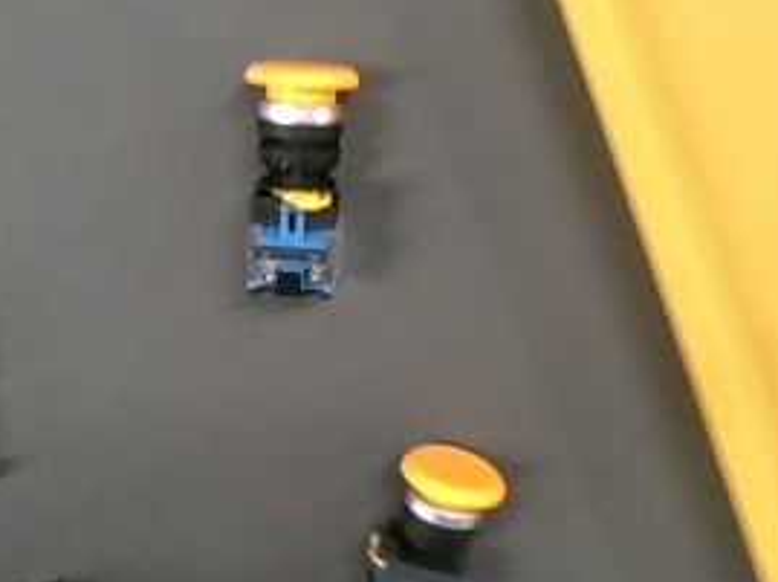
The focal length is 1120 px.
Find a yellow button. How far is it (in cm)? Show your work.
Pixel: (446, 476)
Endpoints: (399, 465), (503, 491)
Span in the image = √((503 − 399)² + (491 − 465)²) = 107 px
Real span ≈ 4.0 cm
Depth = focal length × real span / span in the image = 1120 × 4.0 / 107 = 41.9 cm
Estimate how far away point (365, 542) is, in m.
0.448
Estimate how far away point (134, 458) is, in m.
0.441
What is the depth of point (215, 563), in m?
0.453
